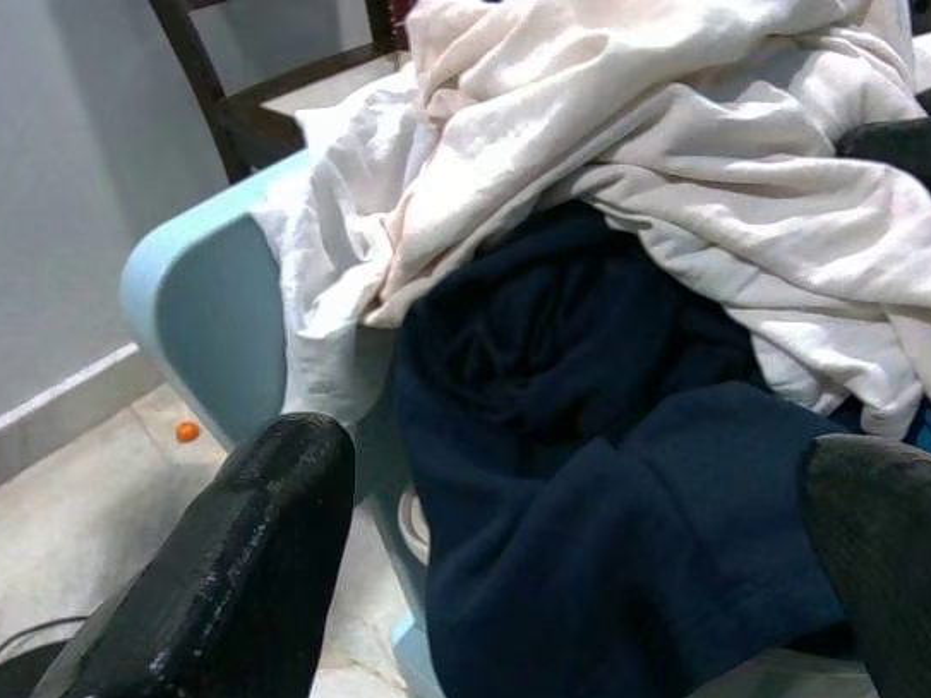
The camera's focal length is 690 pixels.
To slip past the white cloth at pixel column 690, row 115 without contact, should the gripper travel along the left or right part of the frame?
left
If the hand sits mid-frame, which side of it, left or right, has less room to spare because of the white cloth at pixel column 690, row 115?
right
